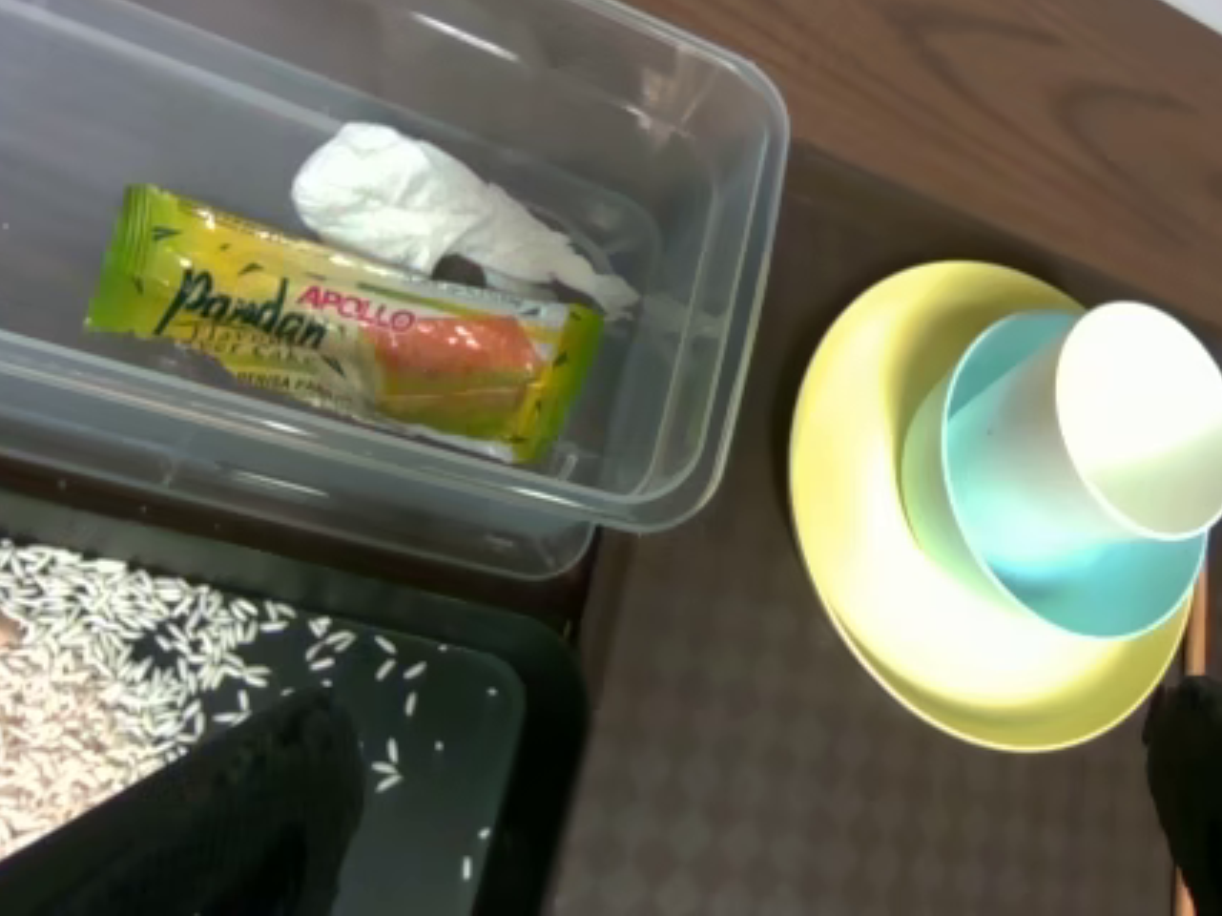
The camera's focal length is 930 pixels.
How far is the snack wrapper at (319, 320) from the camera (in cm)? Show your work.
True size ≈ 13.2 cm
Endpoints: (104, 260), (575, 393)
Apparent size = √((575 − 104)² + (393 − 260)²) = 489 px
Distance = focal length × true size ÷ apparent size = 930 × 13.2 ÷ 489 = 25.1 cm
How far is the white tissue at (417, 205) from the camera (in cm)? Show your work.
True size ≈ 8.8 cm
Endpoints: (300, 166), (588, 262)
Apparent size = √((588 − 300)² + (262 − 166)²) = 304 px
Distance = focal length × true size ÷ apparent size = 930 × 8.8 ÷ 304 = 26.9 cm
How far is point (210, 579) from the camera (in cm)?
25.6
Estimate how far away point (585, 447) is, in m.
0.297
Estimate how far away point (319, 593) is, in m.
0.264
